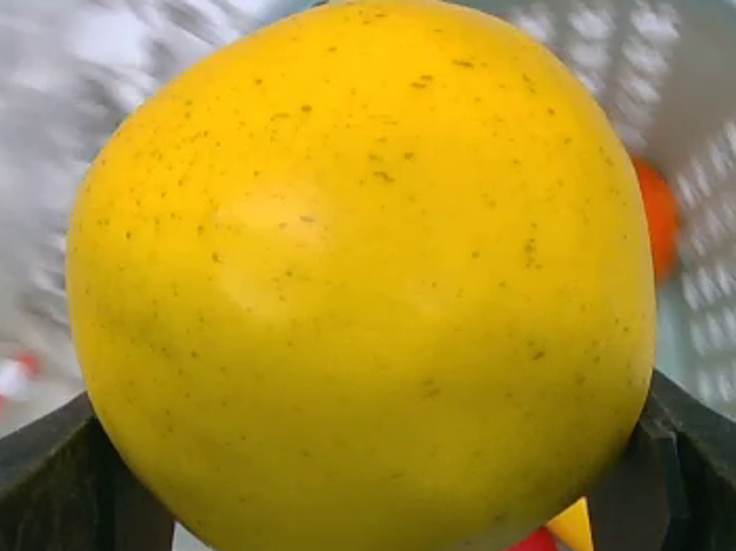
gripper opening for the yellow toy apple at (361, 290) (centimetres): 7.0
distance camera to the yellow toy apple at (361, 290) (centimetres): 8.2
